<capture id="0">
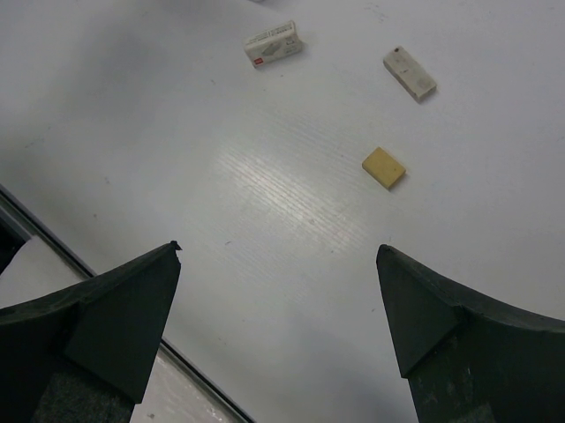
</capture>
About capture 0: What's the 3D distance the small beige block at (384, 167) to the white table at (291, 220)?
roughly 9.5 cm

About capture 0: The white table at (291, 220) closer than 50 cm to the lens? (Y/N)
Y.

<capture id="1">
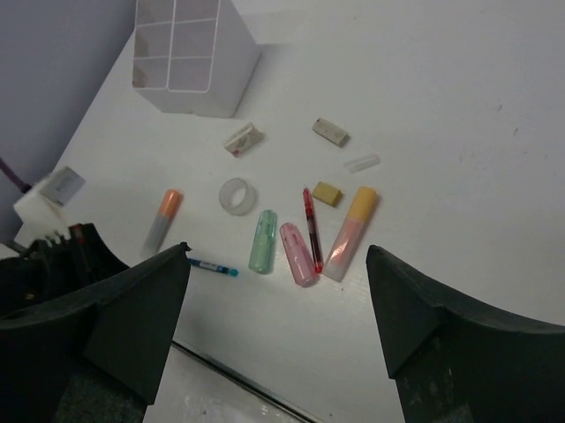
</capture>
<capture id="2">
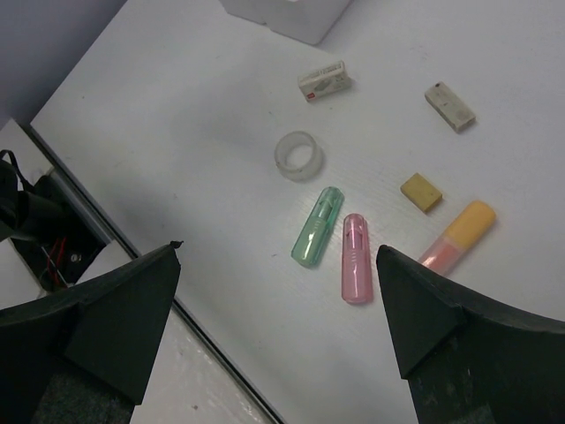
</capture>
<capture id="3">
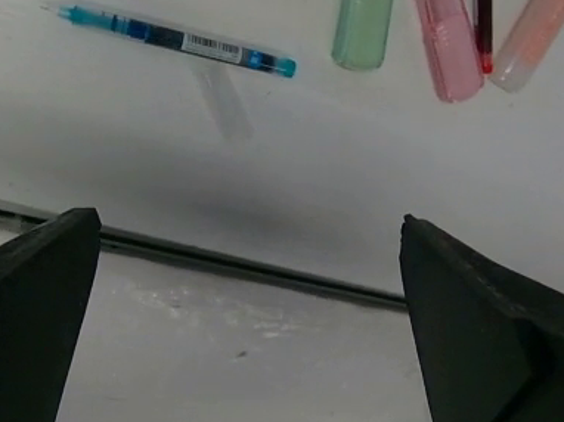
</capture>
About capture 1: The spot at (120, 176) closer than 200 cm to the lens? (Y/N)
Y.

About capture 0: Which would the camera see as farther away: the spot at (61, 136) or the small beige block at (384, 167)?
That's the spot at (61, 136).

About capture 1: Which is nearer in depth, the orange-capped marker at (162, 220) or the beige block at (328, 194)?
The closer one is the beige block.

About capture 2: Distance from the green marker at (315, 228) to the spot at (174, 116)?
Roughly 27.9 cm.

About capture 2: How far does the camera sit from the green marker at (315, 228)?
Approximately 34.6 cm.

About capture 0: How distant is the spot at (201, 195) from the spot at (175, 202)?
About 2.9 cm, straight-line.

